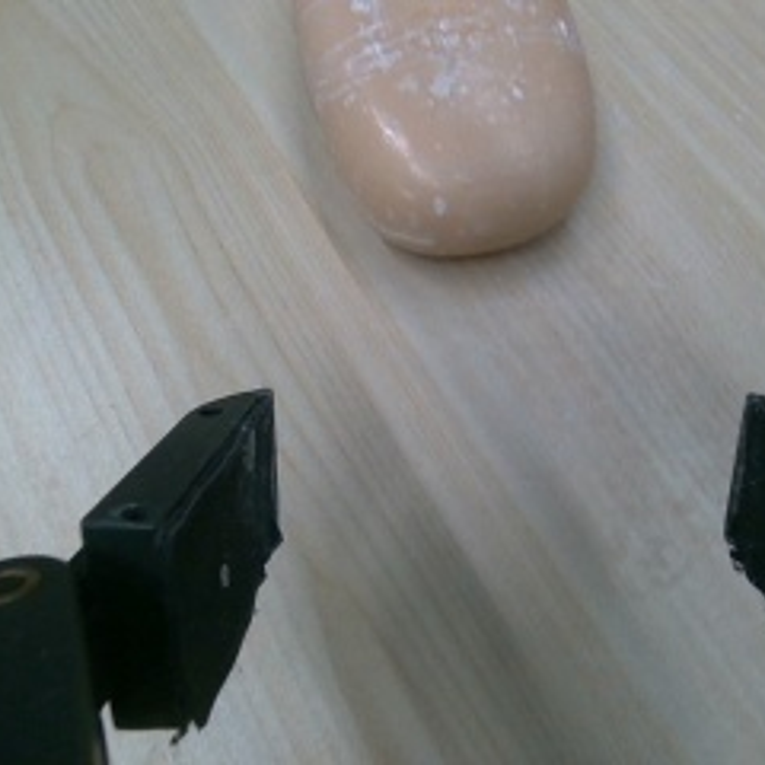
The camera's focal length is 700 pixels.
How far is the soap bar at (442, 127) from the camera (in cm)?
13.7
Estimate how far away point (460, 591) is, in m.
0.13
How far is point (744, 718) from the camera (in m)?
0.13
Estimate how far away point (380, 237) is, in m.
0.15
